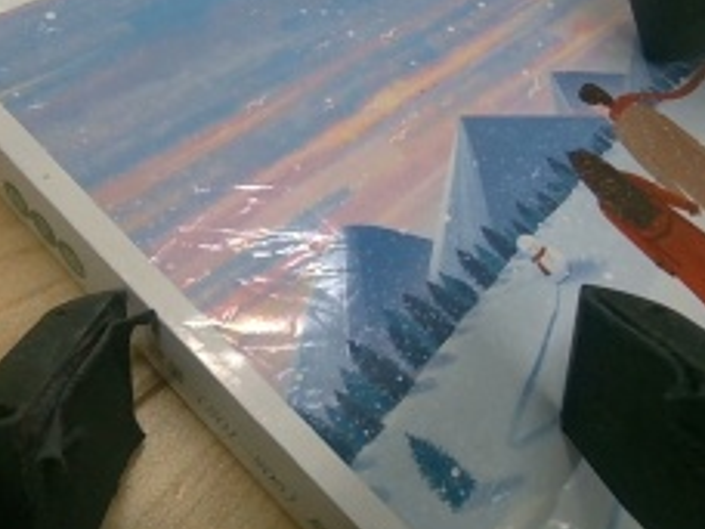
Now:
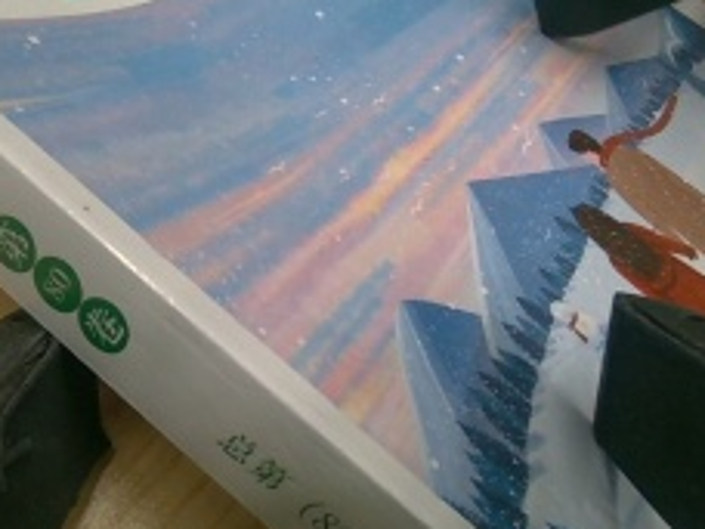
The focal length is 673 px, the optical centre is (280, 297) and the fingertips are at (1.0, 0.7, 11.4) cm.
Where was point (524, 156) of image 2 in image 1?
[528, 99]
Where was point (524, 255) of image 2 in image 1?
[503, 189]
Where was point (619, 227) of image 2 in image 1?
[618, 175]
